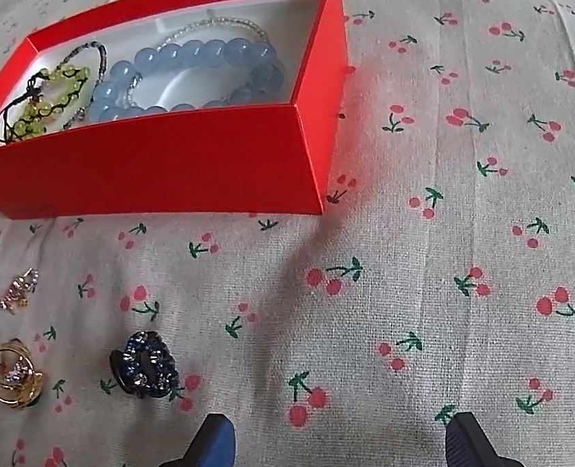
From where the camera stands, is the surface at (557, 420) or the surface at (77, 40) closer?
Answer:
surface at (557, 420)
How much distance separates the camera from the surface at (525, 372)? I need it in cm. No need to be exact.
Answer:
11
In three-dimensional space, how far apart are the surface at (110, 452) and the surface at (217, 335)? I need it in cm. No need to be exact.
Answer:
6
Say the depth of the surface at (217, 335). I need it in cm. No need to be exact.
Answer:
15
What depth would a depth sensor at the camera report for the surface at (146, 159)? I need it in cm. No need to be exact.
Answer:
14
How far away from the viewer does the surface at (110, 452) sit? I need it in cm. No need to be exact.
Answer:
13
How far is the surface at (392, 307) from where the picture was taken? I need it in cm. No need to be exact.
Answer:
13
